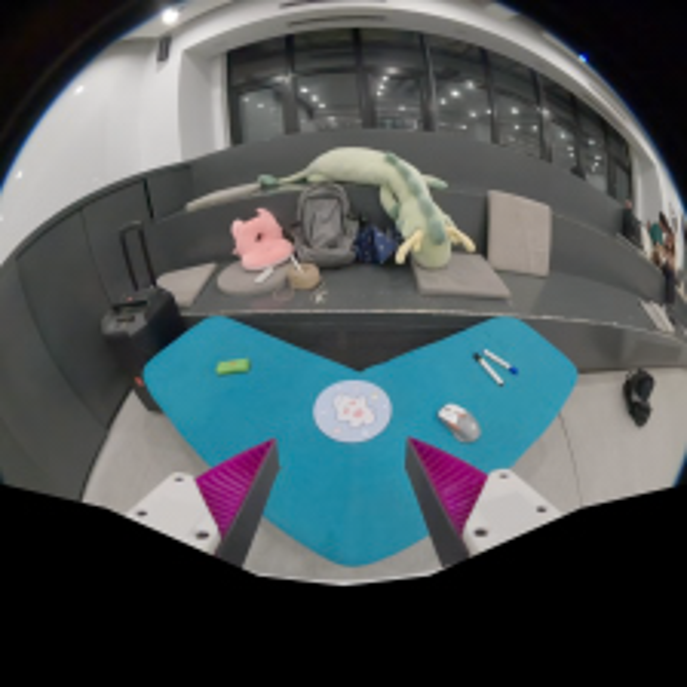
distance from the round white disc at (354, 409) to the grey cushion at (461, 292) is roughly 29.8 inches
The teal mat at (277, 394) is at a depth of 29.2 inches.
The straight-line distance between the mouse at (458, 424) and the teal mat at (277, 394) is 19.5 inches.
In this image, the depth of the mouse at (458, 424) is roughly 23.5 inches.
